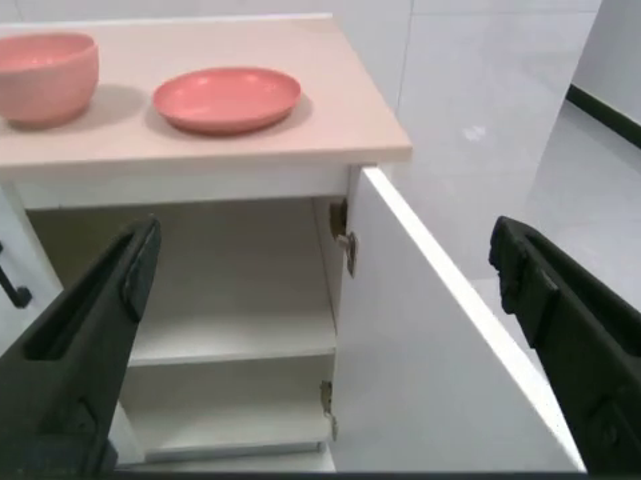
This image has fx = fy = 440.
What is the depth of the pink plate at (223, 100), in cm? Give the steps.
Physical size ≈ 16.1 cm
Edges: (154, 105), (299, 96)
Size in pixels = √((299 - 154)² + (105 - 96)²) = 145 px
Depth = focal length × physical size / size in pixels = 440 × 16.1 / 145 = 48.9 cm
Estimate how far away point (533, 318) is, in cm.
10.2
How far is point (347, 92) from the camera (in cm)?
53.2
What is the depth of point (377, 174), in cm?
42.0
